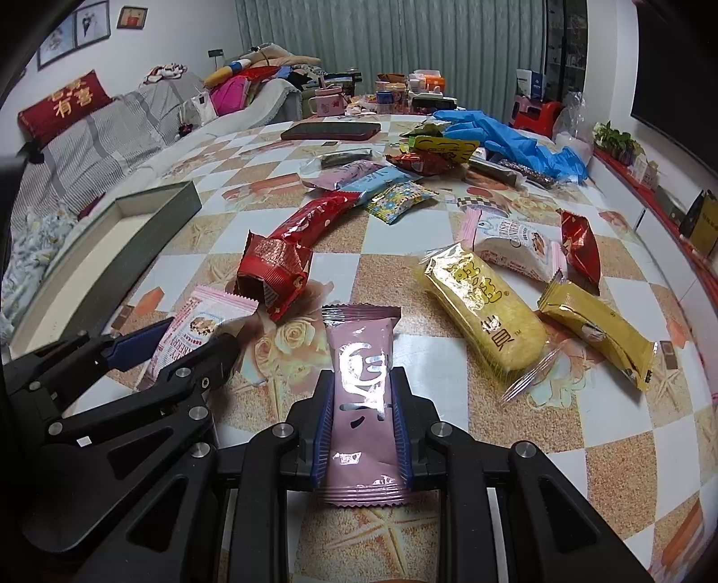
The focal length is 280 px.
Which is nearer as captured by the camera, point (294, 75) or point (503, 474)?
point (503, 474)

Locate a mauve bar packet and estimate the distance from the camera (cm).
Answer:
[361, 386], 10.9 cm

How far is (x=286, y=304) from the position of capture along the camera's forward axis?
14.9cm

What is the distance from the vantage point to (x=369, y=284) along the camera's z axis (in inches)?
6.56

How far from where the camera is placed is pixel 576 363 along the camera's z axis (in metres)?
0.120

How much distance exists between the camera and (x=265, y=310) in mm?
158

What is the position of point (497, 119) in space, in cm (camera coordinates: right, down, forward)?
(151.6, -208.9, 229.6)

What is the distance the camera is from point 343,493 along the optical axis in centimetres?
8.8

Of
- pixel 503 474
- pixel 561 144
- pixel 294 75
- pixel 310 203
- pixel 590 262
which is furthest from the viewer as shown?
pixel 294 75

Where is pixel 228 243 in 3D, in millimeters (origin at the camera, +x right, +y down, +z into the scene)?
(-112, -54, 210)

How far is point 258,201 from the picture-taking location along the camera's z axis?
25.0 centimetres

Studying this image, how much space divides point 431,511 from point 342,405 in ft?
0.194

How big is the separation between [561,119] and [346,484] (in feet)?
7.872

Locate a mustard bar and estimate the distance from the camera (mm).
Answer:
(597,337), 116 mm

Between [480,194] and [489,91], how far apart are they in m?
3.138

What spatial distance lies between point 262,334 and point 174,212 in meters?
0.190

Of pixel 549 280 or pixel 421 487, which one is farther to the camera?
pixel 549 280

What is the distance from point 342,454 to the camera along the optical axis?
95mm

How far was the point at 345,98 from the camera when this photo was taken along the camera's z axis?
73.3 centimetres
